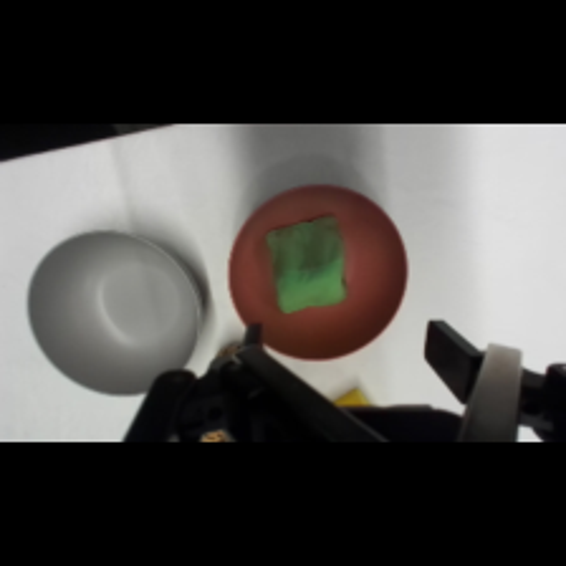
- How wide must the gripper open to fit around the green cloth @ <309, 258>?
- The true width of the green cloth @ <309, 258> is 7.4 cm.
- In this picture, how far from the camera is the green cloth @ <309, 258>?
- From the viewpoint of this photo, the green cloth @ <309, 258> is 31.9 cm away.
